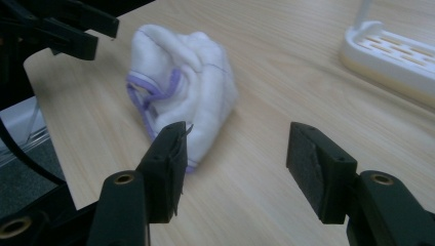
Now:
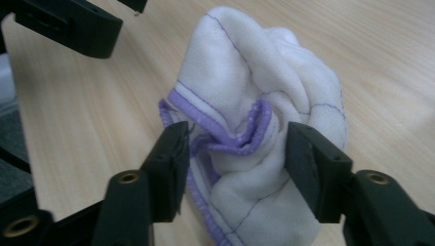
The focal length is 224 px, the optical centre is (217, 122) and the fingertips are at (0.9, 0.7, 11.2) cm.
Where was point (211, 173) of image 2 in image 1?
[155, 115]
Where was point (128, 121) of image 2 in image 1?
[112, 106]
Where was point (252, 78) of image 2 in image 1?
[172, 60]
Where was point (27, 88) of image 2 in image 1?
[45, 98]
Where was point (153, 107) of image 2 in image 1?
[125, 91]
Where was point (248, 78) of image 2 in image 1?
[169, 60]
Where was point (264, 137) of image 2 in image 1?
[176, 87]
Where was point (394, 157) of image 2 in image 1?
[283, 98]
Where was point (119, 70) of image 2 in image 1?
[104, 78]
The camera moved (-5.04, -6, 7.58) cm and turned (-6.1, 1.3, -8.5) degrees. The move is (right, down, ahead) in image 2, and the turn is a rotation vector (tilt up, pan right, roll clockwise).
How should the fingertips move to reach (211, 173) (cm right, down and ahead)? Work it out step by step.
Match in image 1: (155, 115)
Lens distortion: small
With the camera's turn undone = (155, 115) rotated by (6.1, -1.3, 8.5) degrees = (152, 81)
Disparity in y = 81 - 173 = -92 px
Pixels from centre = 81 - 122 = -41 px
Depth = (focal length * move down - pixels from centre * move ahead) / disparity = (224 * (-6) - (-41) * 7.58) / (-92) = (-1344 - (-310.78)) / (-92) = -1033.22 / (-92) = 11.2 cm
Right of the camera = (x - centre x) * depth / focal length = (211 - 217) * 11.2 / 224 = -0.3 cm
Down from the camera = (y - centre y) * depth / focal length = (173 - 122) * 11.2 / 224 = 2.5 cm
Offset = (right, down, depth) - fingertips = (-0.3, 2.5, 11.2) - (0.9, 0.7, 11.2) = (-1.2, 1.8, 0.0) cm
Would the fingertips close on that exact spot? no
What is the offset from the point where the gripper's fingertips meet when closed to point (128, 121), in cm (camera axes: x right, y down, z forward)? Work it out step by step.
Match in image 1: (112, 106)
Lens distortion: small
With the camera's turn undone = (112, 106) rotated by (6.1, -1.3, 8.5) degrees = (109, 65)
Disparity in y = 65 - 121 = -56 px
Pixels from centre = 65 - 122 = -57 px
Depth = (focal length * move down - pixels from centre * move ahead) / disparity = (224 * (-6) - (-57) * 7.58) / (-56) = (-1344 - (-432.06)) / (-56) = -911.94 / (-56) = 16.3 cm
Right of the camera = (x - centre x) * depth / focal length = (128 - 217) * 16.3 / 224 = -6.5 cm
Down from the camera = (y - centre y) * depth / focal length = (121 - 122) * 16.3 / 224 = -0.1 cm
Offset = (right, down, depth) - fingertips = (-6.5, -0.1, 16.3) - (0.9, 0.7, 11.2) = (-7.4, -0.8, 5.1) cm
Would the fingertips close on that exact spot? no
